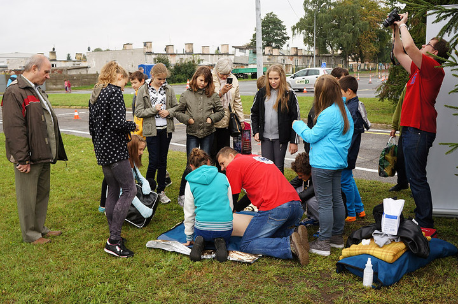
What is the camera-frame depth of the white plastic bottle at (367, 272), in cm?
337.1
